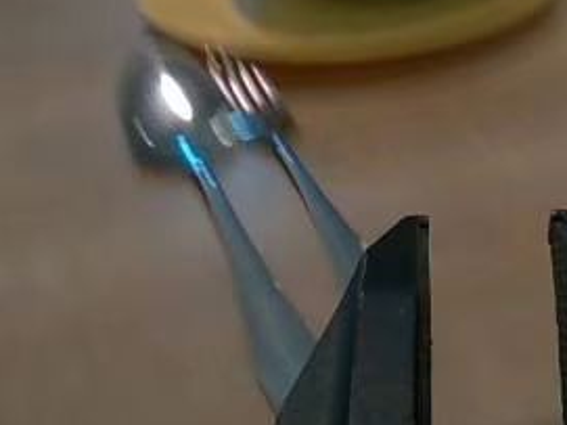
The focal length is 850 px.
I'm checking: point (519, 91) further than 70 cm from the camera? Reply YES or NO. NO.
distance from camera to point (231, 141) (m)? 0.306 m or so.
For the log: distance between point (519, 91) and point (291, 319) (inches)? Around 5.5 in.
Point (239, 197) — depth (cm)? I'd estimate 27.7 cm.
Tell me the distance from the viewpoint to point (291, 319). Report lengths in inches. Somewhere near 8.9 in.
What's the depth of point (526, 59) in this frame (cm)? I'd say 32.7 cm.
